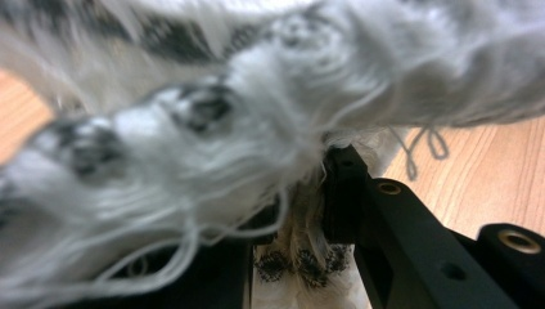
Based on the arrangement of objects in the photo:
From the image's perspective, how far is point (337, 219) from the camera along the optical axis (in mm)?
85

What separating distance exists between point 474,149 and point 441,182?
3.2 cm

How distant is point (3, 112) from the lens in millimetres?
199

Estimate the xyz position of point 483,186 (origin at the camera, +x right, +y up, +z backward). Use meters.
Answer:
(0.109, -0.016, -0.142)

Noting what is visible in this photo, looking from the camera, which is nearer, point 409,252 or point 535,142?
point 409,252

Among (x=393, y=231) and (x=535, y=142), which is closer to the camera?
(x=393, y=231)

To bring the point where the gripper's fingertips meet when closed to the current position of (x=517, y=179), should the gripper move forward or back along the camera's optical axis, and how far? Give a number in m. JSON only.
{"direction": "forward", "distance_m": 0.032}

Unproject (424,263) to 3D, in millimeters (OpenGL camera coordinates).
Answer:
(28, -20, -51)

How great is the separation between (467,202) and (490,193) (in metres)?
0.014

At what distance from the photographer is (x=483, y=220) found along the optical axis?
13.2cm

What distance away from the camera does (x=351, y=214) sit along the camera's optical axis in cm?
8.3

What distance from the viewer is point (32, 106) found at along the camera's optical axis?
201 mm

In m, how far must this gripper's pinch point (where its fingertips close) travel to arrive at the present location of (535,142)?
0.145

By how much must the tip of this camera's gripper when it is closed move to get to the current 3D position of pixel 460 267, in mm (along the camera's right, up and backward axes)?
(24, -18, 62)

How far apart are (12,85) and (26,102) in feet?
0.098

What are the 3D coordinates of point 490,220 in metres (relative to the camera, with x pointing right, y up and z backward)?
(0.104, -0.031, -0.132)

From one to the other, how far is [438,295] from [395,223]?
1.8 centimetres

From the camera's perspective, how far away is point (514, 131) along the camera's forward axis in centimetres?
16.1

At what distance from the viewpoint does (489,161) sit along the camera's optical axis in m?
0.150

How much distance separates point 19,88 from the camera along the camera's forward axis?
21.4 cm

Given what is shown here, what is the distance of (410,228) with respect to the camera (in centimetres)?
6.0

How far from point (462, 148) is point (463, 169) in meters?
0.014

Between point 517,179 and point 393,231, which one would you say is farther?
point 517,179
